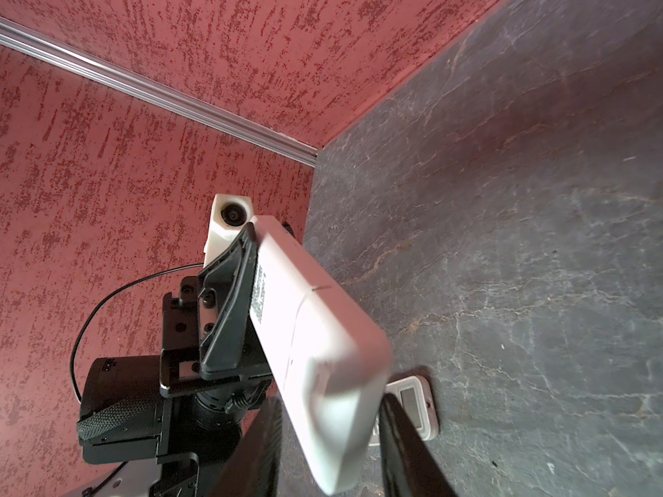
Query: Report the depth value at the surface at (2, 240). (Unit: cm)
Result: 52.0 centimeters
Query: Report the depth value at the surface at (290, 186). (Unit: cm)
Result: 79.0 centimeters
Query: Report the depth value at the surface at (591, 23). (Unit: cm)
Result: 25.4 centimeters
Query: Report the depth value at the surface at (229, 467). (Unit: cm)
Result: 6.7 centimeters
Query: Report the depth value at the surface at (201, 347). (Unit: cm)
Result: 17.7 centimeters
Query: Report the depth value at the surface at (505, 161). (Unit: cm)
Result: 30.0 centimeters
